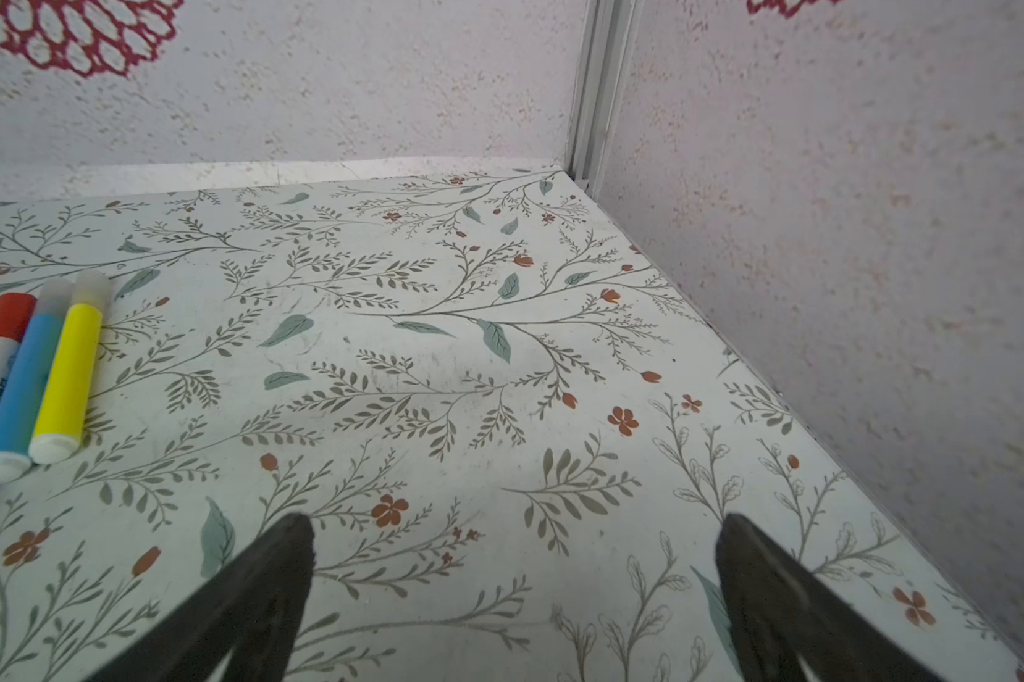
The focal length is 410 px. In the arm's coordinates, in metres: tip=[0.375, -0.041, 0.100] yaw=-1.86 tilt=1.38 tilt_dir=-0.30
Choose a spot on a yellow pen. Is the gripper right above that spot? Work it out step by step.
Yellow pen: at (57, 436)
Where the gripper would land: (498, 660)
Offset right in the image ≈ -0.199 m
Offset up in the image ≈ 0.070 m
Image right, in the arm's axes = (cos(yaw), sin(yaw)) = (cos(-1.86), sin(-1.86)) = (-0.285, -0.958)
Image up, in the arm's axes = (-sin(yaw), cos(yaw)) = (0.958, -0.285)
Move = offset right × image right + offset up × image up = -0.199 × (-0.285, -0.958) + 0.070 × (0.958, -0.285) = (0.124, 0.171) m
New position = tip + move = (0.375, -0.041) + (0.124, 0.171) = (0.499, 0.130) m
Distance to move = √(0.124² + 0.171²) = 0.211 m
Lined up (within 0.02 m)? 0.211 ≥ 0.02, so no
